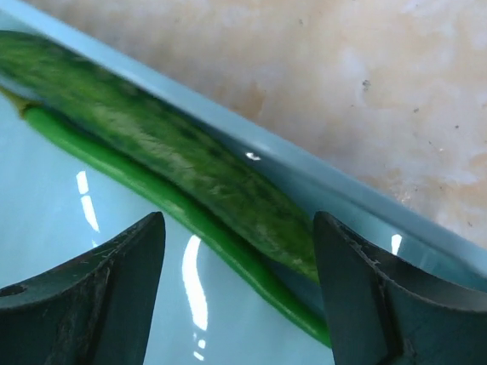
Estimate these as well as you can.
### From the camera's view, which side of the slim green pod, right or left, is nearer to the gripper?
right

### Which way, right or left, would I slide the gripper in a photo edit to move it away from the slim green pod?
right

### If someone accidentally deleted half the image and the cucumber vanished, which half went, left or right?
left

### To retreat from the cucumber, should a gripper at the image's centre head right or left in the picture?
right

